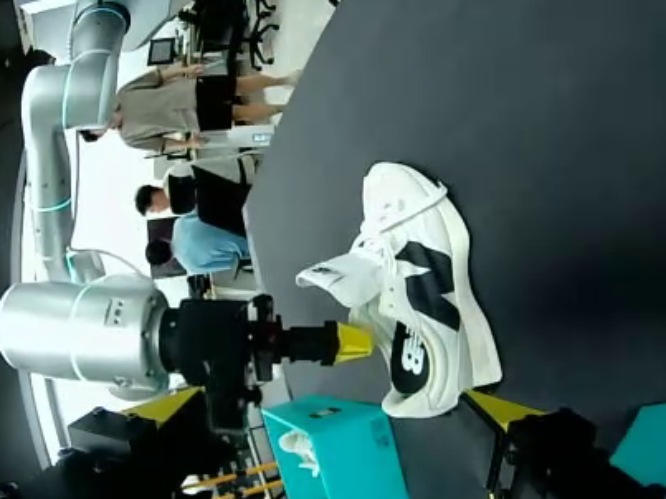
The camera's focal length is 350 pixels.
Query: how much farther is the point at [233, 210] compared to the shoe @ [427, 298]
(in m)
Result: 1.770 meters, approximately.
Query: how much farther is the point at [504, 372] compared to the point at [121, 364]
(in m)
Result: 0.074 meters, approximately.
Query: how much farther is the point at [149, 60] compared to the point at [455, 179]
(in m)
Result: 3.189 meters, approximately.
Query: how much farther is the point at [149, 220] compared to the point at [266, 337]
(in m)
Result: 2.819 meters, approximately.
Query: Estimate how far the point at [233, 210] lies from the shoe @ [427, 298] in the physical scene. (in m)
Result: roughly 1.925 meters
